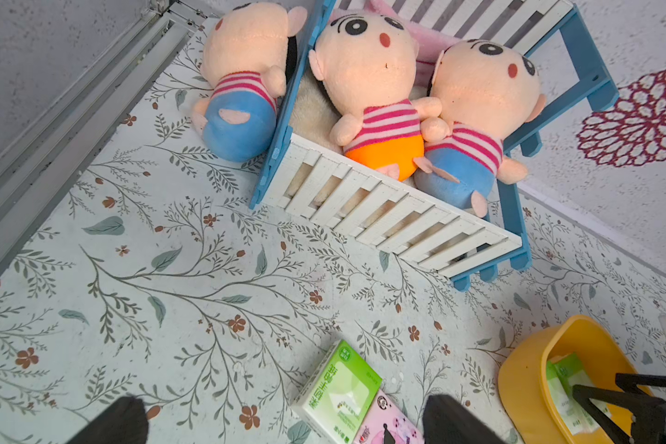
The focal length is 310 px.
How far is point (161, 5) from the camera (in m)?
0.451
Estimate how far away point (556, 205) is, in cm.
55.8
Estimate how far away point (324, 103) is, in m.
0.360
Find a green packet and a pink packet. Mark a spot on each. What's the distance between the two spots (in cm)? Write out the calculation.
Green packet: pixel (334, 401), depth ≈ 27.3 cm
Pink packet: pixel (390, 441), depth ≈ 27.8 cm
Offset across the image ≈ 6.2 cm
Depth offset = 27.8 − 27.3 = 0.5 cm
Total distance = √(offset across the image² + depth offset²) = √(6.2² + 0.5²) = 6.2 cm
